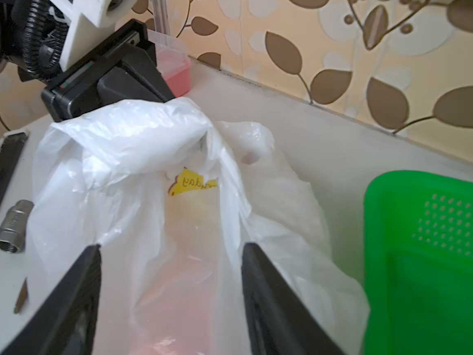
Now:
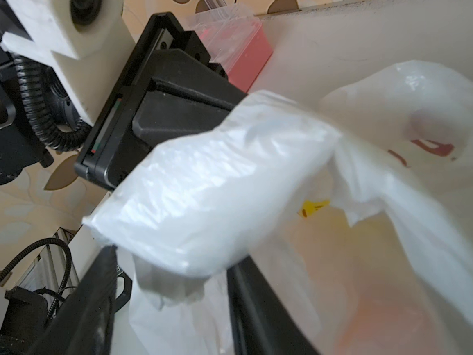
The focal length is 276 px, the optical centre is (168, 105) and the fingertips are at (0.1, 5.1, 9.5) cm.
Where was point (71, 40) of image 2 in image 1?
[101, 16]
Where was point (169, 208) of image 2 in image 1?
[122, 131]
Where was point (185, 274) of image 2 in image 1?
[114, 169]
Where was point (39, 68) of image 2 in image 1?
[48, 12]
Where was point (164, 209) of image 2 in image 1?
[118, 131]
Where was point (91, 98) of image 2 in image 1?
[75, 52]
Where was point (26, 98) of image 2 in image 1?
[29, 28]
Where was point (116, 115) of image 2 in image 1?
[88, 71]
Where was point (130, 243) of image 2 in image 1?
[88, 144]
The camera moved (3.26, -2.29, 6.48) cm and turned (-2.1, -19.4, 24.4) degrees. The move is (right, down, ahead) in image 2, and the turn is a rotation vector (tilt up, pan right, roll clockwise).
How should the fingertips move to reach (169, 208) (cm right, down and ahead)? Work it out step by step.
Match in image 1: (122, 131)
Lens distortion: small
Corrected for the turn = (122, 131) rotated by (2.1, 19.4, -24.4) degrees = (226, 118)
Shift in y = 118 - 208 = -90 px
Pixels from centre = 118 - 105 = 13 px
Depth = (focal length · move down - pixels from centre · move ahead) / shift = (276 · (-2.29) - 13 · 6.48) / (-90) = (-632.04 - 84.24) / (-90) = -716.28 / (-90) = 8.0 cm
Right of the camera ≈ 0.0 cm
Down from the camera ≈ 2.8 cm
Offset = (right, down, depth) - fingertips = (0.0, 2.8, 8.0) - (0.1, 5.1, 9.5) = (-0.1, -2.3, -1.5) cm
Is that point where the fingertips would close? no
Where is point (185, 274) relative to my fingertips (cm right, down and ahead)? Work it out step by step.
Match in image 1: (114, 169)
Lens distortion: small
Corrected for the turn = (114, 169) rotated by (2.1, 19.4, -24.4) degrees = (235, 156)
Shift in y = 156 - 274 = -118 px
Pixels from centre = 156 - 105 = 51 px
Depth = (focal length · move down - pixels from centre · move ahead) / shift = (276 · (-2.29) - 51 · 6.48) / (-118) = (-632.04 - 330.48) / (-118) = -962.52 / (-118) = 8.2 cm
Right of the camera ≈ 0.5 cm
Down from the camera ≈ 4.7 cm
Offset = (right, down, depth) - fingertips = (0.5, 4.7, 8.2) - (0.1, 5.1, 9.5) = (0.4, -0.4, -1.3) cm
Is that point where the fingertips would close? yes
